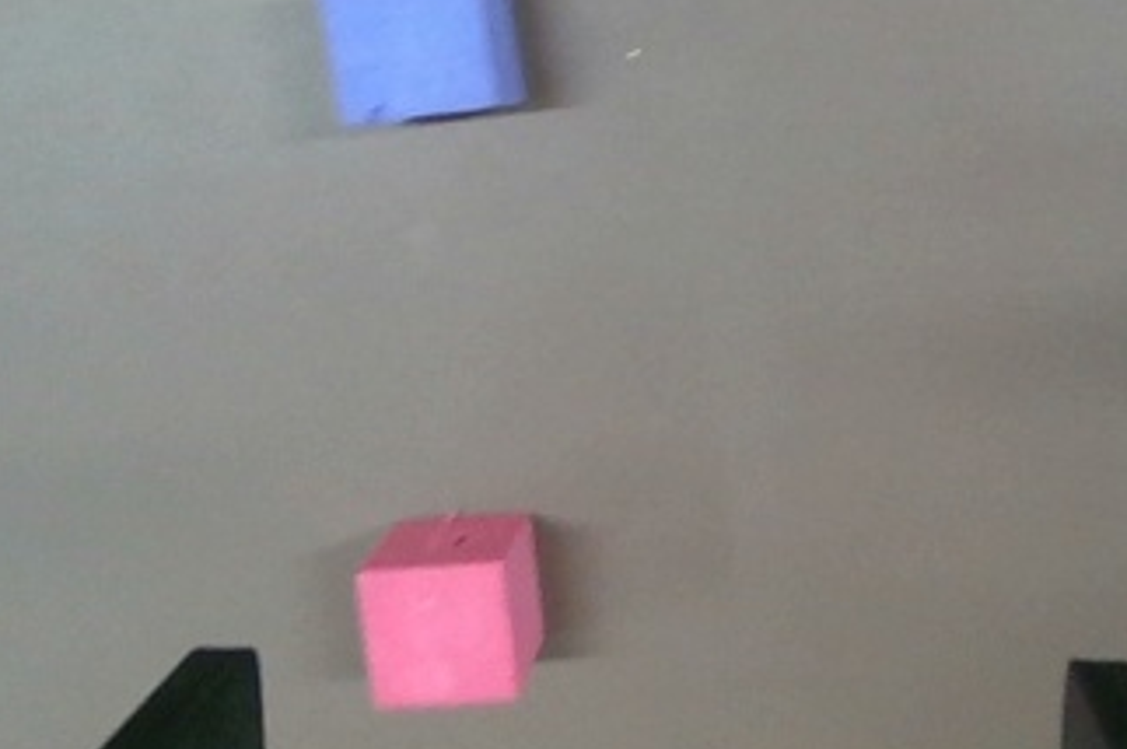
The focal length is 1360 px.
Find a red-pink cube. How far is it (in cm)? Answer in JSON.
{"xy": [449, 610], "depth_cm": 54.6}
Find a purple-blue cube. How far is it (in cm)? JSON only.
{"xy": [418, 40], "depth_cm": 52.0}
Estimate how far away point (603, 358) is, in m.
0.590
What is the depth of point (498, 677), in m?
0.549
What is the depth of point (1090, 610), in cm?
59.8
